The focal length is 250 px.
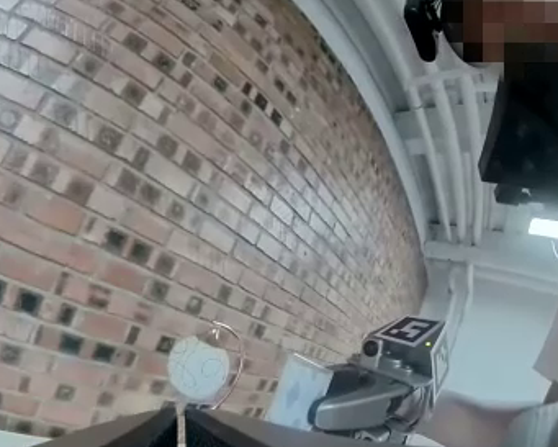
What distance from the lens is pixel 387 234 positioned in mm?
1606

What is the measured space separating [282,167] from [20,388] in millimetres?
915

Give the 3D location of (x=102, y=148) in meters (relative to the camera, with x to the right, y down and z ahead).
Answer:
(-0.327, -0.169, 0.405)

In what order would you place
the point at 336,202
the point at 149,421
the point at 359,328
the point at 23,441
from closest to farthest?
the point at 149,421, the point at 23,441, the point at 336,202, the point at 359,328

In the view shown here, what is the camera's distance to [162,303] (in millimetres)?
498

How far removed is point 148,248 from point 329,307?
2.812ft

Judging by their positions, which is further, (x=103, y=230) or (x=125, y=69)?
(x=125, y=69)

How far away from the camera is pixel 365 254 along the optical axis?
135.0 cm

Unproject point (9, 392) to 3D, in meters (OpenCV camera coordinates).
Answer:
(-0.506, 0.320, 0.208)

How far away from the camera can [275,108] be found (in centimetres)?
80.0

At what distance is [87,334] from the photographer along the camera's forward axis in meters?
0.36

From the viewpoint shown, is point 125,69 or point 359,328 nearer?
point 125,69

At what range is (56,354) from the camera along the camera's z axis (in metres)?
0.30

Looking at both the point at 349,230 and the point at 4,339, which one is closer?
the point at 4,339

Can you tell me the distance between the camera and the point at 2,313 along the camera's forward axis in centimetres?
23.2

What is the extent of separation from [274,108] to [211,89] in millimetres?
232

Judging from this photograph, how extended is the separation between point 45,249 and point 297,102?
0.88 m

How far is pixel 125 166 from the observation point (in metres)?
0.44

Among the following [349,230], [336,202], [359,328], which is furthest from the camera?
[359,328]

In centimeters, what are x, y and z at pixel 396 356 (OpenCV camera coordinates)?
(13.5, 13.1, 25.1)

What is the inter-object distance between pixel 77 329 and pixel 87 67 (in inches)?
21.81

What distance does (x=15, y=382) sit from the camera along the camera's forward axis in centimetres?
22.4

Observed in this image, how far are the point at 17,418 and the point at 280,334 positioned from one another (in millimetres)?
830
